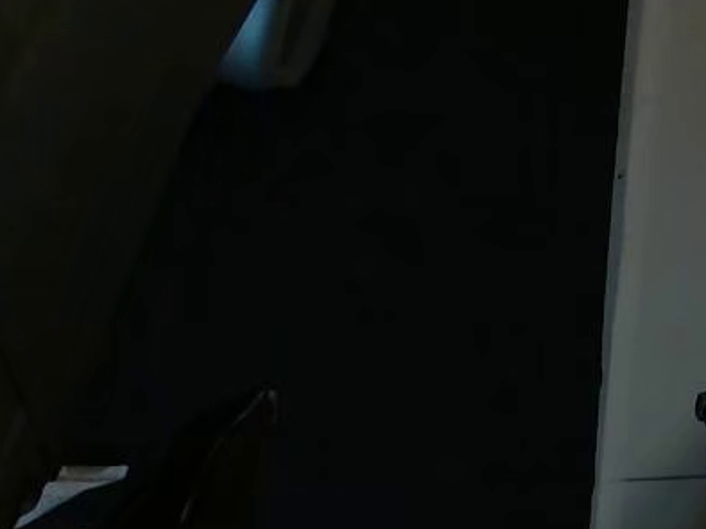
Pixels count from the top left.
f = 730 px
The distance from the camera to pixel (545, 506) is 20.0 inches.
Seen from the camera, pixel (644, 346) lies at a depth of 18.6 inches.
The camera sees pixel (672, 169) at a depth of 17.3 inches.
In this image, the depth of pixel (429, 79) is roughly 16.2 inches.
